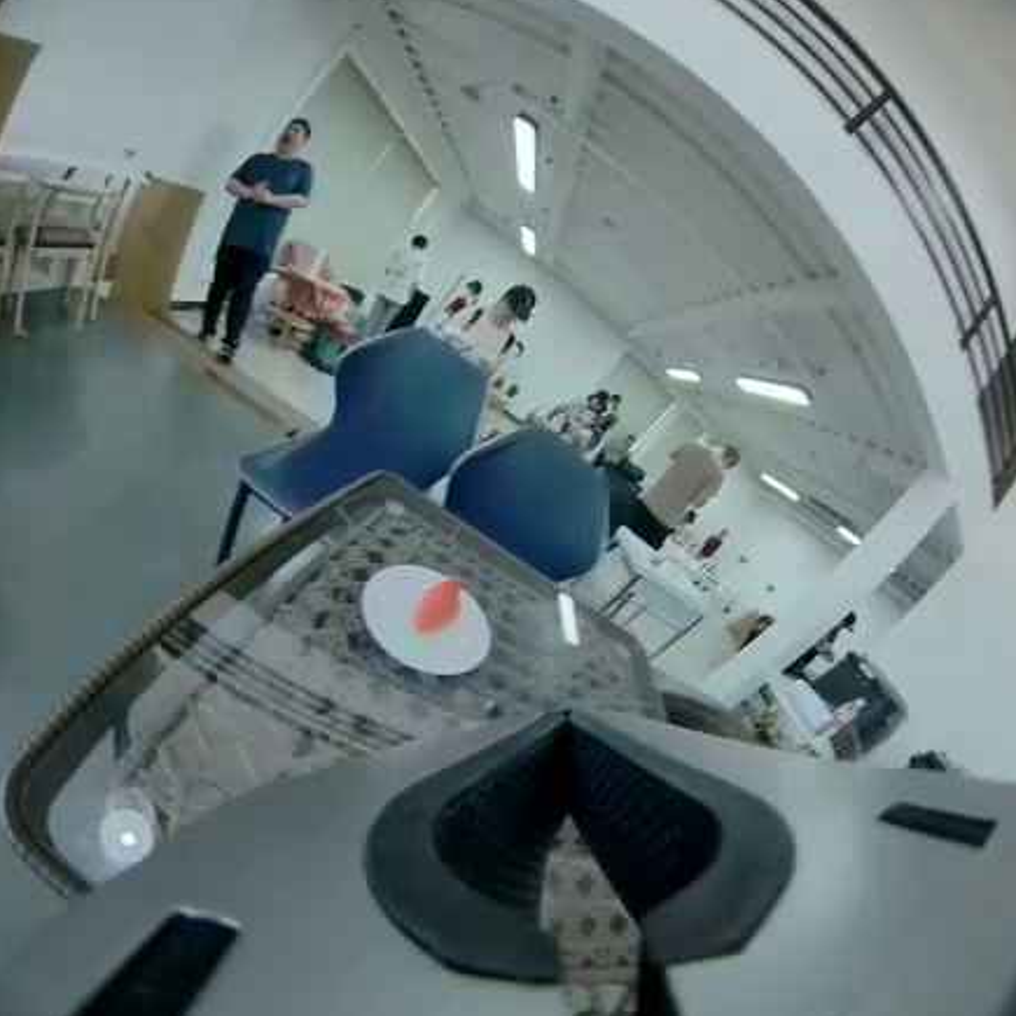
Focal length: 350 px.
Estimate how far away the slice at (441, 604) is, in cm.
38.6
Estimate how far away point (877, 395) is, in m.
2.08
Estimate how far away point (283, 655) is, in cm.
24.9
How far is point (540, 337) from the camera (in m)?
4.89
